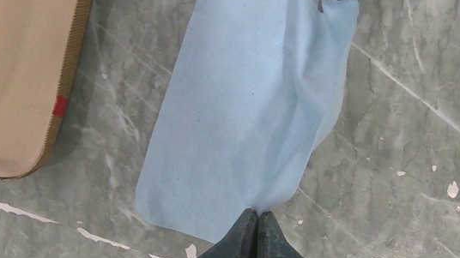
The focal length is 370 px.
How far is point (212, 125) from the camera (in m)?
0.20
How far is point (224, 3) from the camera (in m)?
0.19
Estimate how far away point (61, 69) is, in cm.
17.9
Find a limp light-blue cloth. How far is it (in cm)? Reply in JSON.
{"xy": [251, 106], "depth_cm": 19.5}
